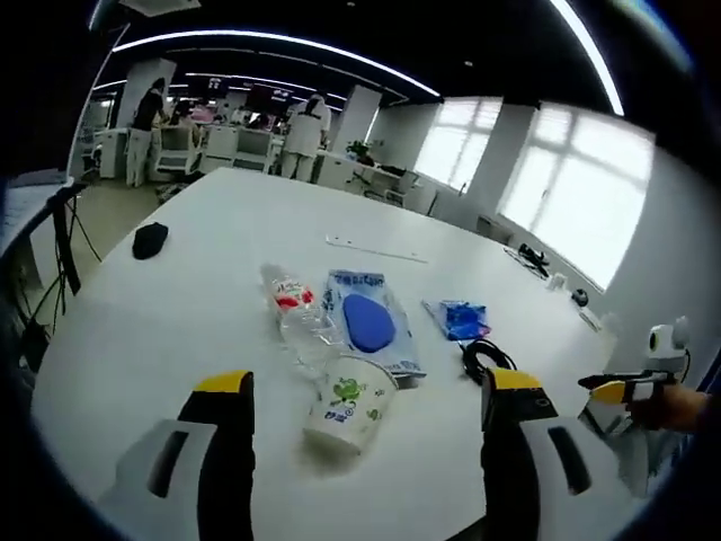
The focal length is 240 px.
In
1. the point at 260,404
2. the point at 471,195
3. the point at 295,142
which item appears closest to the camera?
the point at 260,404

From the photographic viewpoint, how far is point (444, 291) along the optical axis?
545 mm

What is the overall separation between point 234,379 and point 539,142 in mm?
3463

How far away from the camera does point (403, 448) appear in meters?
0.19

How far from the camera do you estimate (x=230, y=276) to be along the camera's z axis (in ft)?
1.07

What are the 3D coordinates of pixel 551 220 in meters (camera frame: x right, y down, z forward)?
(2.052, -0.536, 2.032)

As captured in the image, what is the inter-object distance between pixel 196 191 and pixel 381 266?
60.0cm

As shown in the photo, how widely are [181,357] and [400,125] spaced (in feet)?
21.73

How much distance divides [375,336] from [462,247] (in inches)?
31.87

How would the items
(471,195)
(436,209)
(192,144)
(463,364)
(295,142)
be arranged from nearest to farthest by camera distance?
(463,364), (192,144), (295,142), (471,195), (436,209)

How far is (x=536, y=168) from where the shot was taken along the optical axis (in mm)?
2204

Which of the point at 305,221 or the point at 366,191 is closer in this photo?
the point at 305,221

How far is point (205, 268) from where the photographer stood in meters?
0.32

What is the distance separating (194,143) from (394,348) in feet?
9.31

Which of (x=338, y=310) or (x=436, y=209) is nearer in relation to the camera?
(x=338, y=310)

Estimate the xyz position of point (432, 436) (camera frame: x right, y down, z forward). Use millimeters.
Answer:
(72, 190, 212)

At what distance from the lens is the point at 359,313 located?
346mm

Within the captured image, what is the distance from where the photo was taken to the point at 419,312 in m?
0.43

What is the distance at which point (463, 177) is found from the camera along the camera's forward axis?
3.52m

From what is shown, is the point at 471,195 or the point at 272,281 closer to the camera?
the point at 272,281

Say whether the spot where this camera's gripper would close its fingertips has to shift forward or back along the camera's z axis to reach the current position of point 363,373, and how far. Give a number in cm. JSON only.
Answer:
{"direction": "forward", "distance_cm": 7.1}

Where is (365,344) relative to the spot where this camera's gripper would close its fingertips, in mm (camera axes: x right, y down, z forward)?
(-1, 49, 175)

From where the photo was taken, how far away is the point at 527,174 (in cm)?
234.0

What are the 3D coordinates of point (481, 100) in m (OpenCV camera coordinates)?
(2.040, -3.004, 3.113)

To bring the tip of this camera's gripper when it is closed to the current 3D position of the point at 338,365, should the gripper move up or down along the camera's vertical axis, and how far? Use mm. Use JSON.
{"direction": "down", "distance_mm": 38}

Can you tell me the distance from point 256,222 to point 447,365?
0.50 metres

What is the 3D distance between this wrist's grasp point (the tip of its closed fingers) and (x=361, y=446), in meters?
0.09
